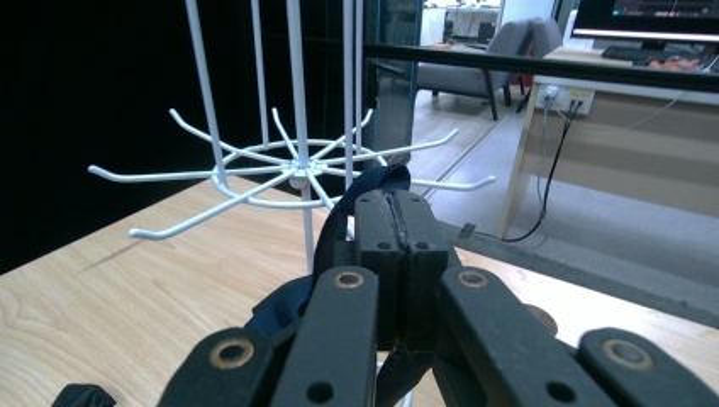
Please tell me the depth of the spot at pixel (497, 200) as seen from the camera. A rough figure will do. 1.9 metres
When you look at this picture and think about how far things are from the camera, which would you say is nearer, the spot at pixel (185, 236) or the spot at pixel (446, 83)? The spot at pixel (185, 236)
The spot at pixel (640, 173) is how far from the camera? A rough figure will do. 1.2 metres
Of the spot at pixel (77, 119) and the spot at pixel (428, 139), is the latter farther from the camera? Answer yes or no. Yes
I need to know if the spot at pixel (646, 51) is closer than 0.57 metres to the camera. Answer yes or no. No
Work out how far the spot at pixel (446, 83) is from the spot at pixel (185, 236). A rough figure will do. 2.8 metres
